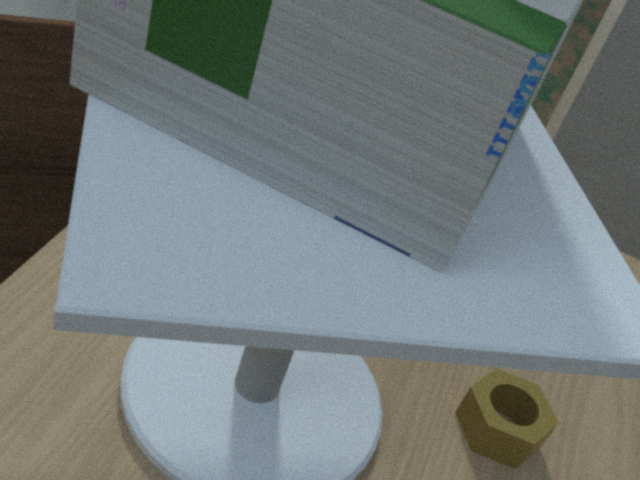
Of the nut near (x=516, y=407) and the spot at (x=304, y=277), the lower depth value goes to the spot at (x=304, y=277).
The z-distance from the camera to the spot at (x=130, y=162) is 23.0 centimetres.
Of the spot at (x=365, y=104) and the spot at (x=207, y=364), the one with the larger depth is the spot at (x=207, y=364).
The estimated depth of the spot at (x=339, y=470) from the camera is 34.4 centimetres.
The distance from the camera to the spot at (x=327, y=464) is 34.5 centimetres.
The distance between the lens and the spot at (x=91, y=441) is 33.2 centimetres.
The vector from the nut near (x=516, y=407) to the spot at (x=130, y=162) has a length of 24.9 centimetres.
